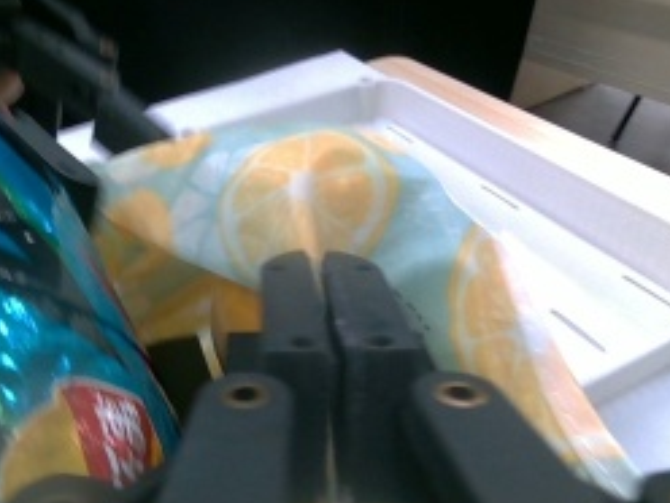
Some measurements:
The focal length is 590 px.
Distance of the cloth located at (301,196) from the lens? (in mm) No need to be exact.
125 mm
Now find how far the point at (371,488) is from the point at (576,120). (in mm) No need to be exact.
2015 mm
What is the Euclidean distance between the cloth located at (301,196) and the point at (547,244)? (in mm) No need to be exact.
286 mm
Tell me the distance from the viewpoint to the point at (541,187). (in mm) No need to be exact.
400 mm
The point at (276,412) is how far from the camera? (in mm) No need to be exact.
64 mm
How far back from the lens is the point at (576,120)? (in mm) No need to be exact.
1906 mm
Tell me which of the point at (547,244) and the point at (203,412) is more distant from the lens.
the point at (547,244)
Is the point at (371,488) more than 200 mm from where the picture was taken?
no
